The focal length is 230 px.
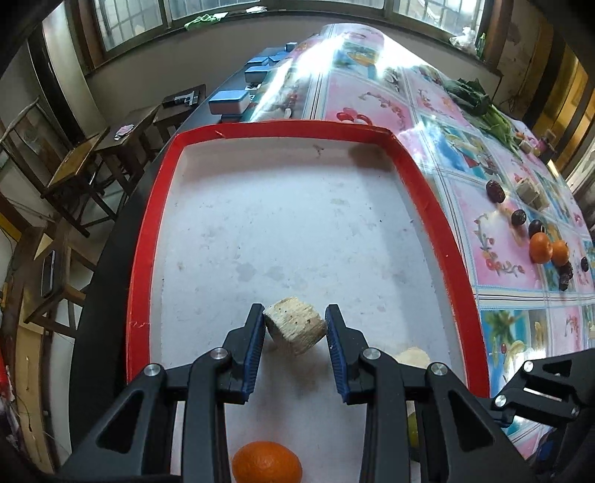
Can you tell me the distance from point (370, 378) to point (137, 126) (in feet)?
4.056

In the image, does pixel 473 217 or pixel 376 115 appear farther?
pixel 376 115

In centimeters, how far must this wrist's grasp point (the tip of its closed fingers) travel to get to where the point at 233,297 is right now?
3.9

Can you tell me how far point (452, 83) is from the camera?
0.323 metres

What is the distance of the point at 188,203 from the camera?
0.168 metres

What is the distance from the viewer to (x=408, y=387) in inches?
2.45

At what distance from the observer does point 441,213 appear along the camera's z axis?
0.464 feet

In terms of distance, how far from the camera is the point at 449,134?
9.90 inches

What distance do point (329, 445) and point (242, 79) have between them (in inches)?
19.02

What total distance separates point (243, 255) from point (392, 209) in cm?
12.3

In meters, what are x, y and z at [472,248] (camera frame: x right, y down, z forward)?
(0.162, -0.003, 0.164)

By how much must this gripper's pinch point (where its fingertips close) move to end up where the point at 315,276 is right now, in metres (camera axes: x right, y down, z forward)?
(0.013, -0.019, 0.016)

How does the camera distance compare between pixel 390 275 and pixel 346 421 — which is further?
pixel 390 275

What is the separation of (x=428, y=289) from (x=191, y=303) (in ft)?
0.535

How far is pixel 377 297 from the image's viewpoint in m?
0.141

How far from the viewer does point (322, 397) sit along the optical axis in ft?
0.367

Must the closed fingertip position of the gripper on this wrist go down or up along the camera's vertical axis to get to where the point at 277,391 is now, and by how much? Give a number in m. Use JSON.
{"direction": "down", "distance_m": 0.046}

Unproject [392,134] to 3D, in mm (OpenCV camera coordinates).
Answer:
(92, -110, 182)

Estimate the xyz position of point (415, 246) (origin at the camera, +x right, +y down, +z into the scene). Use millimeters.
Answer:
(93, -3, 159)

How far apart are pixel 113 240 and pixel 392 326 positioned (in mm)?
237

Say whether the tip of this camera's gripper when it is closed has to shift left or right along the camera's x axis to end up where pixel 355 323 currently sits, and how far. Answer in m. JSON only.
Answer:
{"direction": "right", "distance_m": 0.037}

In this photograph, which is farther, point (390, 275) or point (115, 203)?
point (115, 203)

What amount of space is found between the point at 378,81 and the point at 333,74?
75 mm

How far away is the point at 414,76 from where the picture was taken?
1.002 feet

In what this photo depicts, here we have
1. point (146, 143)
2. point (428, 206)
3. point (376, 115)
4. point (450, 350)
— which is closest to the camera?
point (450, 350)

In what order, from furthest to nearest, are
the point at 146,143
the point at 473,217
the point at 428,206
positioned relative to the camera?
the point at 146,143
the point at 473,217
the point at 428,206

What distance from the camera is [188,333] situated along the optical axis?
0.412ft
